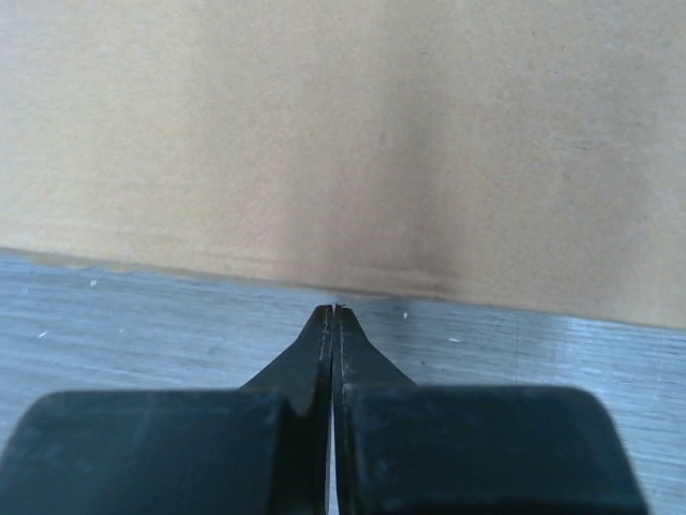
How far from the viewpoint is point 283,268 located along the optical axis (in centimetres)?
11.7

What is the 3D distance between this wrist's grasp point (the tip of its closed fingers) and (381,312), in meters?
0.032

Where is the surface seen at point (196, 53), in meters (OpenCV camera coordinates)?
(-0.042, -0.063, 0.126)

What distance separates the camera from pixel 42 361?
8.45 inches

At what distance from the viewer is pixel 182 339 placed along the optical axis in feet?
0.640

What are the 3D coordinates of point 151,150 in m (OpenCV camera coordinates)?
(-0.056, -0.034, 0.126)

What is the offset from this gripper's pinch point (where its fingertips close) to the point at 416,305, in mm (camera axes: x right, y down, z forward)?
(34, -1, 21)

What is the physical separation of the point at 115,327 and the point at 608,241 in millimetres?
205

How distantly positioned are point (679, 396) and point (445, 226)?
0.117 meters

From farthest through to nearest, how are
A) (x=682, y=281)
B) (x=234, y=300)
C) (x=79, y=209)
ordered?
1. (x=234, y=300)
2. (x=79, y=209)
3. (x=682, y=281)

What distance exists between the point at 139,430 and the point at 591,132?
0.396 feet

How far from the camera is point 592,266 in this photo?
0.106 metres

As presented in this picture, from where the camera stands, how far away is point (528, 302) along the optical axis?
109mm

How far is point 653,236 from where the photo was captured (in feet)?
0.344

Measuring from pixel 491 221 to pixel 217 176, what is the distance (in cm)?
7.8

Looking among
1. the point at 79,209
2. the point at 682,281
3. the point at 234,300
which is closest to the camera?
the point at 682,281

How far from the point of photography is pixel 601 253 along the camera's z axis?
0.347 ft

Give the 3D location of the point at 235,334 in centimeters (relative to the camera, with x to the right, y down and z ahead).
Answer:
(-4.6, 3.2, 18.9)

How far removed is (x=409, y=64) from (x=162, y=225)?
0.084m

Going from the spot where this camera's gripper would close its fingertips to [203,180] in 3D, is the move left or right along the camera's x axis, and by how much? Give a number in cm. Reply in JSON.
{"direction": "left", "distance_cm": 3.7}

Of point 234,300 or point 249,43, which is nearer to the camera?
point 249,43

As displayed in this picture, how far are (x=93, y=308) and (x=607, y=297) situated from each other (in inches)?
8.42

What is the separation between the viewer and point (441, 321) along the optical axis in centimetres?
16.8

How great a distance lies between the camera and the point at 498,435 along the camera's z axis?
0.032 m

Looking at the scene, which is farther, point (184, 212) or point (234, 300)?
point (234, 300)

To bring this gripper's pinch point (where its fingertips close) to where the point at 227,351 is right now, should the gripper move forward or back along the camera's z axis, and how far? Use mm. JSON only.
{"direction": "forward", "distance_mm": 41}
